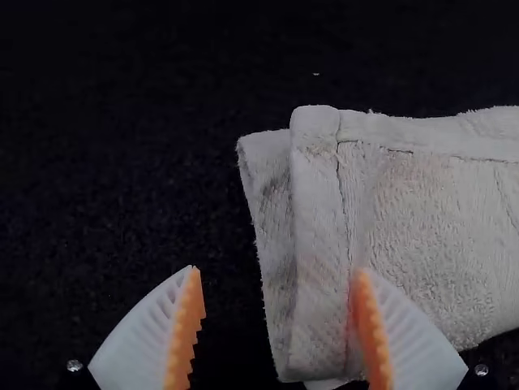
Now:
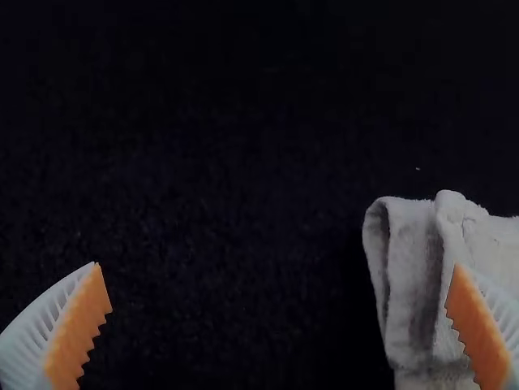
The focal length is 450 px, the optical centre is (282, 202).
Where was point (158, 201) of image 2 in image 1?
[20, 198]
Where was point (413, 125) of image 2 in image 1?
[310, 24]
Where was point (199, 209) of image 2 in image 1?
[56, 194]
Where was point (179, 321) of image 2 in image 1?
[49, 322]
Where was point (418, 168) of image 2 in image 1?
[316, 74]
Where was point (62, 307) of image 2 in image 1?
on the gripper
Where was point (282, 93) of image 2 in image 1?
[142, 36]
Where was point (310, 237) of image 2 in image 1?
[175, 193]
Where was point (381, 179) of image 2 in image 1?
[266, 98]
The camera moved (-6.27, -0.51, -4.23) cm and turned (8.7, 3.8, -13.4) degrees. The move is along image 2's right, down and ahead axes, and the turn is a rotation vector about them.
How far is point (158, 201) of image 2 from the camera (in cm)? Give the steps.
In image 1: (20, 198)
Lens distortion: too large to triangulate
Depth by eye ≈ 18.8 cm
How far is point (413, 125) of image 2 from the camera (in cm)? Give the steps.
In image 1: (310, 24)
Lens distortion: too large to triangulate
Depth by eye ≈ 25.4 cm
